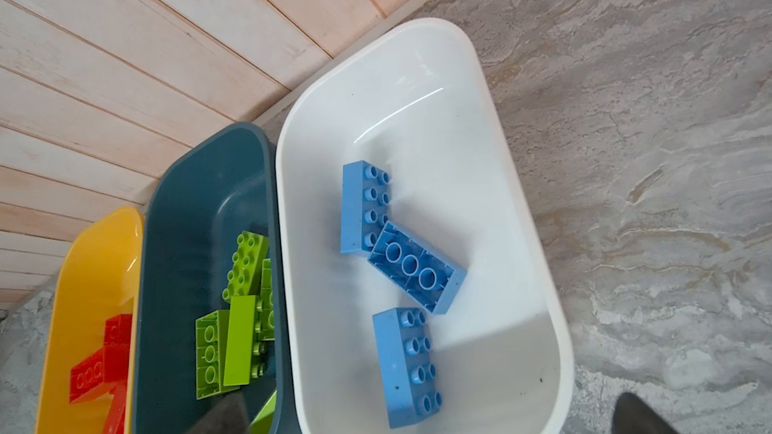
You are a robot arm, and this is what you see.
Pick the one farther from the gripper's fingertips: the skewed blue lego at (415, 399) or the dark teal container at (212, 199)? The dark teal container
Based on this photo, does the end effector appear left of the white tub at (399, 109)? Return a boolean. False
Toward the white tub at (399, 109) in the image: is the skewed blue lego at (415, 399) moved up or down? Up
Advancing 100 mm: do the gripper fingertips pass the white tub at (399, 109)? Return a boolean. False
